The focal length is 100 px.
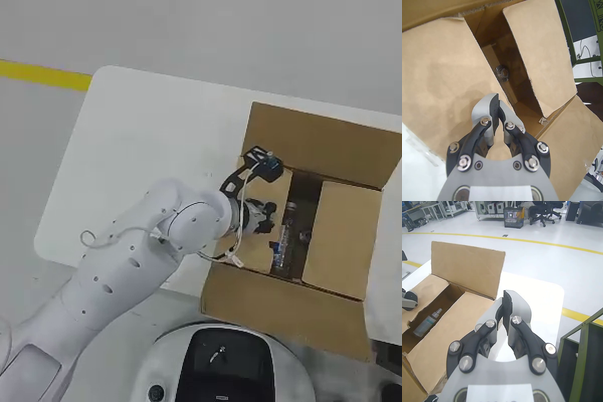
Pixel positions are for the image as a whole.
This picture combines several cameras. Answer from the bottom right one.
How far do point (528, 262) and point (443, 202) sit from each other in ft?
15.599

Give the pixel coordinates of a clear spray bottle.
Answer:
(427, 322)

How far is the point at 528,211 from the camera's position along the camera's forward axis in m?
2.330

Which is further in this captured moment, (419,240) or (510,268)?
(419,240)

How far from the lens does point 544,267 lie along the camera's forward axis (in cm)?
146.5

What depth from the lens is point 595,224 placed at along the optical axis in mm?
2213

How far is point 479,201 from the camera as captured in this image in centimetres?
278.5

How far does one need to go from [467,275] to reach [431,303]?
0.833 ft

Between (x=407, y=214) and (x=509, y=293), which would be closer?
(x=509, y=293)

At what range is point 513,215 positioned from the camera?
7.590 ft

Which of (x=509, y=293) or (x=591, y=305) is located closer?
(x=509, y=293)

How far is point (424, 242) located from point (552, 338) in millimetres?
3766

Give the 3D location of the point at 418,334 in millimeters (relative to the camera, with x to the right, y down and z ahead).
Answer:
(-333, 131, 375)

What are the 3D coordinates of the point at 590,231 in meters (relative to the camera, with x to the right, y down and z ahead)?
(2.091, -1.674, 2.033)

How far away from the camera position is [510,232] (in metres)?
2.317

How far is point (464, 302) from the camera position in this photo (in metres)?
0.283

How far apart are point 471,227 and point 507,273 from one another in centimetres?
323.2

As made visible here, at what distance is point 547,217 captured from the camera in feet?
8.469
